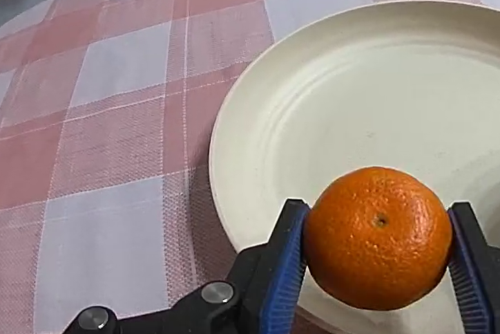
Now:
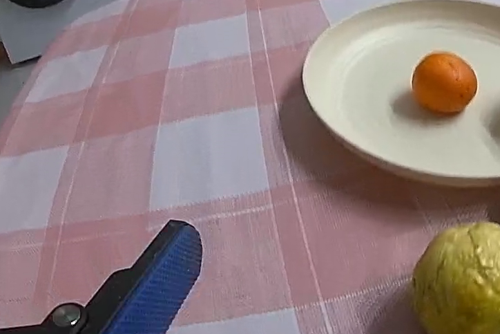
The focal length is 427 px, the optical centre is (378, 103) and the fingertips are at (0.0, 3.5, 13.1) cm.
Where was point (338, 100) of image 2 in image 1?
[266, 171]
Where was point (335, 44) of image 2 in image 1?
[269, 80]
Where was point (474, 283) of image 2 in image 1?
out of view
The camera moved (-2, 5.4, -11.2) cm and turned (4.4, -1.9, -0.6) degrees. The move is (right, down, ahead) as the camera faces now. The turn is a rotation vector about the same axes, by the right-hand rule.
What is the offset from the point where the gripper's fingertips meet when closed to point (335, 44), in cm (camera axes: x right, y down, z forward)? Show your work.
Match in image 1: (269, 80)
Lens distortion: small
Without the rotation = (269, 80) rotated by (-4.4, 1.9, 0.6) degrees = (284, 112)
Shift in y = 112 − 44 = 68 px
Pixels from centre = 112 − 103 = 9 px
Depth = (focal length × move down − pixels from centre × move ahead) ÷ shift = (427 × 5.4 − 9 × (-11.2)) ÷ 68 = (2305.8 − (-100.8)) ÷ 68 = 2406.6 ÷ 68 = 35.4 cm
Right of the camera = (x − centre x) × depth ÷ focal length = (335 − 378) × 35.4 ÷ 427 = -3.6 cm
Down from the camera = (y − centre y) × depth ÷ focal length = (44 − 103) × 35.4 ÷ 427 = -4.9 cm
From the fingertips = (right, down, depth) − fingertips = (-3.6, -4.9, 35.4) − (0.0, 3.5, 13.1) = (-3.6, -8.4, 22.3) cm
Between the fingers? no
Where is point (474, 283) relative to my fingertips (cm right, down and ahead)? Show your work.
Match in image 1: out of view, so can't triangulate
Depth ≈ 15.9 cm
Right of the camera ≈ 3.9 cm
Down from the camera ≈ 7.3 cm
From the fingertips = (right, down, depth) − fingertips = (3.9, 7.3, 15.9) − (0.0, 3.5, 13.1) = (3.9, 3.8, 2.8) cm
Between the fingers? no
